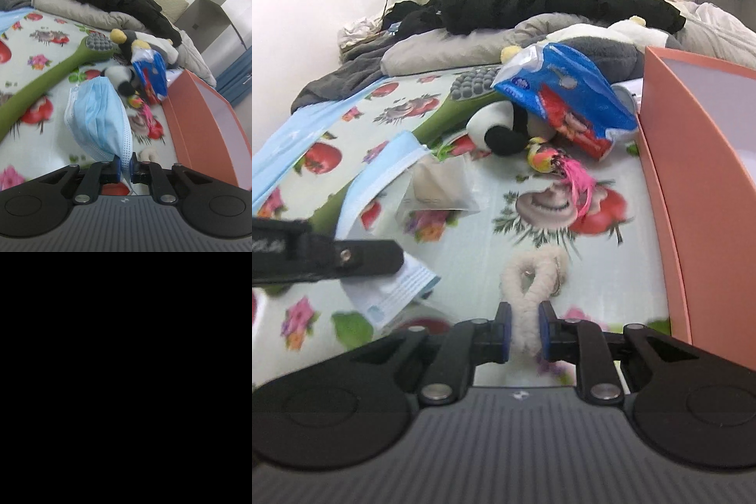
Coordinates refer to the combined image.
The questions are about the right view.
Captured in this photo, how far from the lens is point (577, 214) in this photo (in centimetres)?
25.0

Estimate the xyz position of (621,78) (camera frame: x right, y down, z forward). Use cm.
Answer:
(15.6, -23.5, 31.7)

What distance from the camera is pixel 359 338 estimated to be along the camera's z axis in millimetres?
206

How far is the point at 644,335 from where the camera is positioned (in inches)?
3.17

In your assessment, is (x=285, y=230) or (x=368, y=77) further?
(x=368, y=77)

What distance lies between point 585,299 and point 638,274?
0.05 meters

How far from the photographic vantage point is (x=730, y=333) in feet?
0.31

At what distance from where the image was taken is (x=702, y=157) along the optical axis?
131 mm

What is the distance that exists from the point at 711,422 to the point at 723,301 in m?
0.09

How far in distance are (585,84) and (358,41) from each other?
71.07 inches

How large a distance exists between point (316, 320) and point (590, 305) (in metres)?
0.24

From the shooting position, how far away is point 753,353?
74mm

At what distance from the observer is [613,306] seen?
193 millimetres

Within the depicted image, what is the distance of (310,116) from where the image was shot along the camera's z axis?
0.57 m

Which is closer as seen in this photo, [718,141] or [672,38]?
[718,141]

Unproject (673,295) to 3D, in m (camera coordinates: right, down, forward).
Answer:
(0.115, 0.031, 0.171)

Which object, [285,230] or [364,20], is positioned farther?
[364,20]
